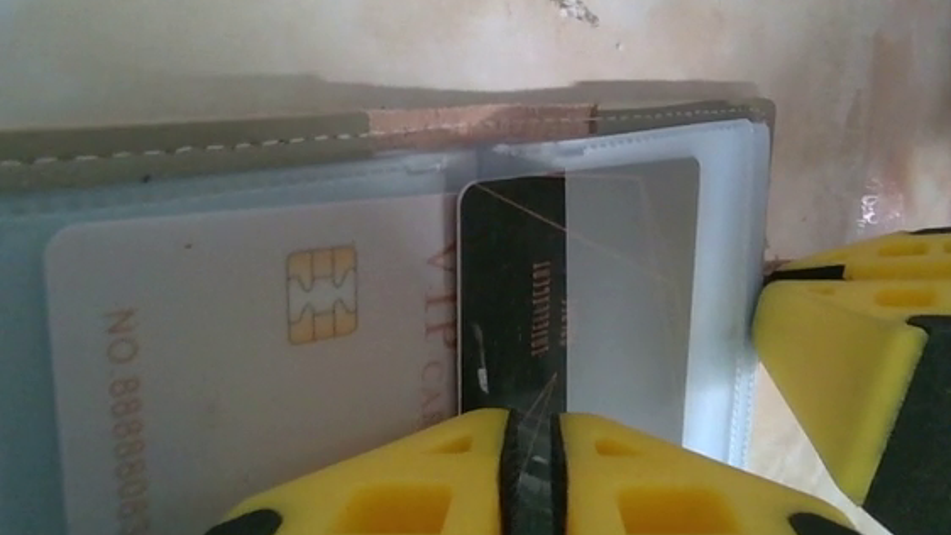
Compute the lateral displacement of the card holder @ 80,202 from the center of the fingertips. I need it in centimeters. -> left: 4.8cm
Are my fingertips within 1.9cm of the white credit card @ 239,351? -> nope
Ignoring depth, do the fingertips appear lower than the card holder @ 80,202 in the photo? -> yep
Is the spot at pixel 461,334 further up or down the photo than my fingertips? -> up
